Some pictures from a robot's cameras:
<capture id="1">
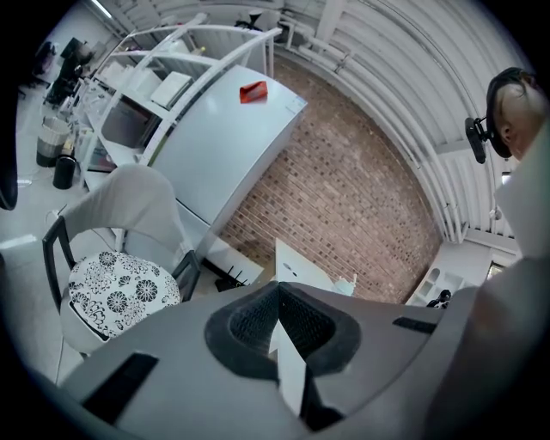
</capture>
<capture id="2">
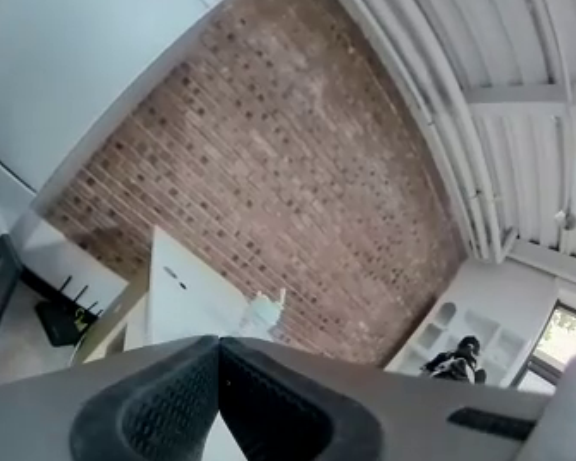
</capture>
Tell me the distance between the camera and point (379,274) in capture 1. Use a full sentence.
Looking through the camera, point (379,274) in capture 1 is about 1.54 m away.

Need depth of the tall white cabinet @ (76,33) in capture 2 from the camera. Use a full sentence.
The camera is separated from the tall white cabinet @ (76,33) in capture 2 by 0.45 m.

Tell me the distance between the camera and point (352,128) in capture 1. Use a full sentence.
Seen from the camera, point (352,128) in capture 1 lies at a depth of 1.24 m.

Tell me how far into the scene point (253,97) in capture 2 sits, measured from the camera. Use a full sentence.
From the lens, point (253,97) in capture 2 is about 1.39 m away.

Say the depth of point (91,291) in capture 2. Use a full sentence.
The depth at point (91,291) in capture 2 is 1.19 m.

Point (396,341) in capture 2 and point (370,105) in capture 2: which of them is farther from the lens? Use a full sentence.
For point (396,341) in capture 2 versus point (370,105) in capture 2, the deeper object is point (396,341) in capture 2.

